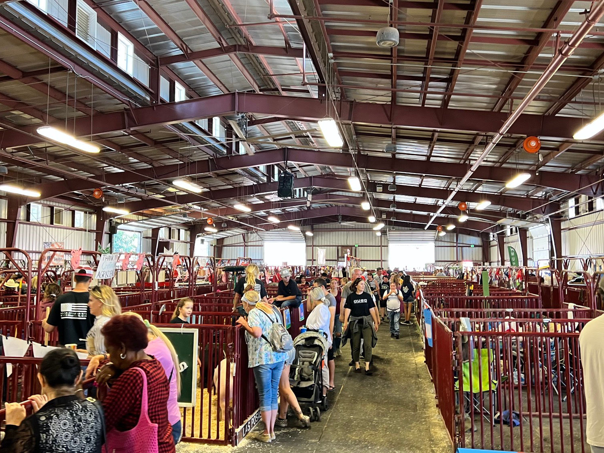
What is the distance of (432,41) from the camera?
9.04 m

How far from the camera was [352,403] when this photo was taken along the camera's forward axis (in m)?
7.15

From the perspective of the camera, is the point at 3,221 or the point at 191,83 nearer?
the point at 191,83

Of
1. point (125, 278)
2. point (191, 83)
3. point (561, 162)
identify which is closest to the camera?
point (191, 83)

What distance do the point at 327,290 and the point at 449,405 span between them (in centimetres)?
525

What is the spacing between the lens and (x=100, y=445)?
2.46 metres

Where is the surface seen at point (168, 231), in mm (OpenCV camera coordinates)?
(-10010, 362, 37390)

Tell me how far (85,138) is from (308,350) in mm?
11011

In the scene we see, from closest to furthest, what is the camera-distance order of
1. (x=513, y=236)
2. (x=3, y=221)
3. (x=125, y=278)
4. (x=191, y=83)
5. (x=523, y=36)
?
(x=523, y=36) → (x=191, y=83) → (x=3, y=221) → (x=125, y=278) → (x=513, y=236)

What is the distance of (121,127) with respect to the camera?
42.7ft

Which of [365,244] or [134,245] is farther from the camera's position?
[365,244]

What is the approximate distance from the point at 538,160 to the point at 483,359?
1352cm

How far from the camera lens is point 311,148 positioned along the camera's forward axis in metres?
13.6

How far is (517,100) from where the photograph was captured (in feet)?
39.1

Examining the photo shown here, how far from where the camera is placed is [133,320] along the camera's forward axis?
9.58 feet

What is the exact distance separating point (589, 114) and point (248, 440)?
11606mm

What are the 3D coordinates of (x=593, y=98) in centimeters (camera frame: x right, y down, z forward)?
(666, -293, 1162)

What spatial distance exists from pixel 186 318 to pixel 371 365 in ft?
13.9

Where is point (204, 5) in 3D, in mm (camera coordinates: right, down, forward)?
(-1805, -4090, 9230)

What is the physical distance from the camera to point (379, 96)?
12.8 metres

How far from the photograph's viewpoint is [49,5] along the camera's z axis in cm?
856

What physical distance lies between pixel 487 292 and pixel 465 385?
5569 millimetres
